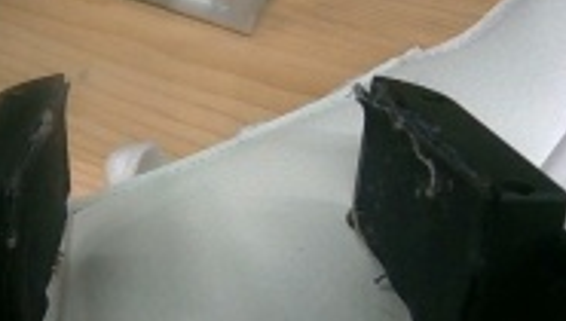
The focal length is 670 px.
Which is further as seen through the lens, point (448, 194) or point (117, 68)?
point (117, 68)

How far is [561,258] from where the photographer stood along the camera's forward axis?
7.8cm

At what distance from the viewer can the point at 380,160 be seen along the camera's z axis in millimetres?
98

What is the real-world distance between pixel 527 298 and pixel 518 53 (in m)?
0.077

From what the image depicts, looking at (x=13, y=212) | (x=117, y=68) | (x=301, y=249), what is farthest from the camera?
(x=117, y=68)

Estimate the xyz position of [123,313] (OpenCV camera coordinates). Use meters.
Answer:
(-0.027, 0.026, 0.114)

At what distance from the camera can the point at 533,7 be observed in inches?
6.11

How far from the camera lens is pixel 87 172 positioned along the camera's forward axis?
0.699 ft

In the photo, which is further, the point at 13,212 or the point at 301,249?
the point at 301,249

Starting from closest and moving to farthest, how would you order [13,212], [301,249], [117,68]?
[13,212]
[301,249]
[117,68]

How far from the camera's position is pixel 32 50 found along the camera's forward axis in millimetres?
239

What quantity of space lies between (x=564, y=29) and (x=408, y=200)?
7.3 cm

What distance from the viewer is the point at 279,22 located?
0.887 ft

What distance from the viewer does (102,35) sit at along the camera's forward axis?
0.249 meters

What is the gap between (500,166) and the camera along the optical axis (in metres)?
0.081

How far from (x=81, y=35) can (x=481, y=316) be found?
0.205 m

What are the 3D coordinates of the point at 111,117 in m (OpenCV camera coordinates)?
(-0.060, -0.015, 0.228)

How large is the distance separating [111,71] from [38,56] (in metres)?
0.029

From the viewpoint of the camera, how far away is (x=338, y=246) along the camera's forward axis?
0.103m

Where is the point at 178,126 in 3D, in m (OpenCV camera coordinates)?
(-0.037, -0.012, 0.231)

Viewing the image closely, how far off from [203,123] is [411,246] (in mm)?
151

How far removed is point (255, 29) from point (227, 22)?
1.2cm
